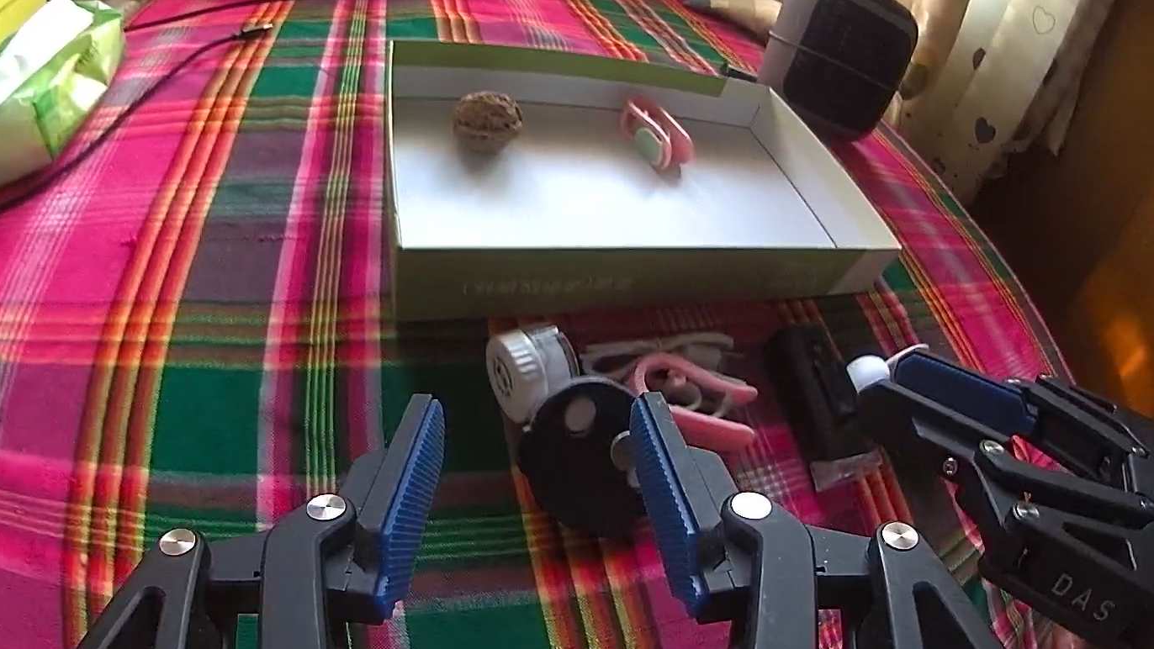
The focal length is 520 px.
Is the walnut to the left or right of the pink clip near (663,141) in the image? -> left
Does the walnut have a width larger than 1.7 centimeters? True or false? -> true
